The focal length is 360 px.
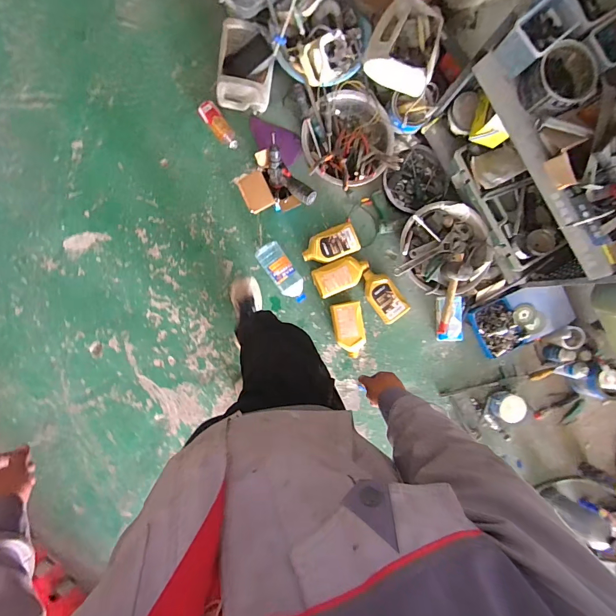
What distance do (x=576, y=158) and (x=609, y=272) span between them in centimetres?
33.9

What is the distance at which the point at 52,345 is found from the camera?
135.0 cm

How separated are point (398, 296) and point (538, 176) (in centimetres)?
59.5

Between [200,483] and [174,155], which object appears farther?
[174,155]

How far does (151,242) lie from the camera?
4.486 ft

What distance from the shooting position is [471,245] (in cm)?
142.1

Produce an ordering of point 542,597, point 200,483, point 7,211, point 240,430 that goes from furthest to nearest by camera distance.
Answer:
1. point 7,211
2. point 240,430
3. point 200,483
4. point 542,597

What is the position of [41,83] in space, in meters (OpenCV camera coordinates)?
(-0.984, -0.829, 1.331)

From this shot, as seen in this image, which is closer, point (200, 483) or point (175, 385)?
point (200, 483)

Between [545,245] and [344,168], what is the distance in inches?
30.47

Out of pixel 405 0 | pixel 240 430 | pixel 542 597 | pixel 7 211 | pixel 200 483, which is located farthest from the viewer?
pixel 7 211

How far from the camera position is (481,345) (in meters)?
1.421

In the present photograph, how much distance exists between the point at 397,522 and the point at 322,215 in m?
1.287

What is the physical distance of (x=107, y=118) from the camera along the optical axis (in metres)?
1.344

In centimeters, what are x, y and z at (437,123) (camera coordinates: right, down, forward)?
(48.5, -69.3, 135.2)

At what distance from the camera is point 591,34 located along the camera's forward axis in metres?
0.930

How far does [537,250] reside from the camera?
130.8cm

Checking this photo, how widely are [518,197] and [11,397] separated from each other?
6.562 ft

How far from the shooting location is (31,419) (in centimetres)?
134.2

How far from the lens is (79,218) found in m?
1.343

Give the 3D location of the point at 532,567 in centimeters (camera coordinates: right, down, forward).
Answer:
(14.1, 16.3, 22.6)

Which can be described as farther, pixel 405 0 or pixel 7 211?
pixel 7 211

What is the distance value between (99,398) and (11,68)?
125.5 centimetres
